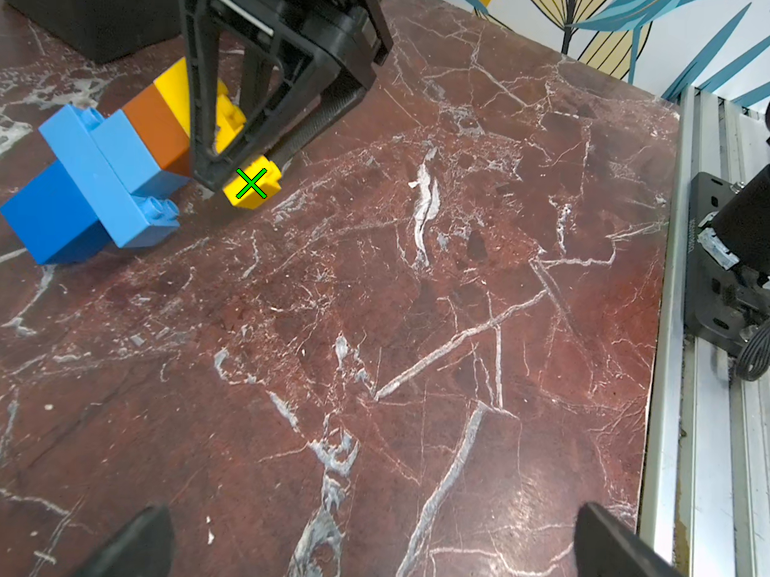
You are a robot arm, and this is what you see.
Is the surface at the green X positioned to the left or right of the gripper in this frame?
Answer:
left
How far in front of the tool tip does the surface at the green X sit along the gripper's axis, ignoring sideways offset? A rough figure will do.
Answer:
14 cm
